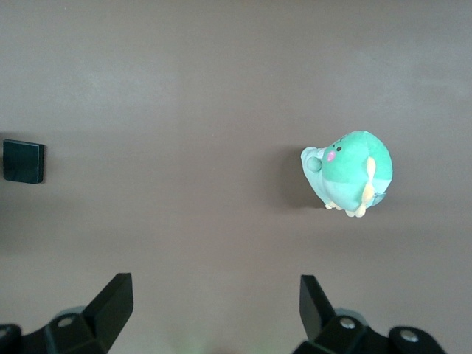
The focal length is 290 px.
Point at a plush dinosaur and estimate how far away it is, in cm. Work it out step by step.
Position in the image: (349, 172)
Edges: (338, 140), (364, 214)
Apparent size = sqrt((364 - 338)**2 + (214 - 140)**2) = 78 px
Actual size ~ 12.1 cm
Depth = focal length * actual size / apparent size = 290 * 12.1 / 78 = 45.0 cm
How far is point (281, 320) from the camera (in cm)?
65.1
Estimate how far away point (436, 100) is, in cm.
56.9
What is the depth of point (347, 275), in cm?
63.2
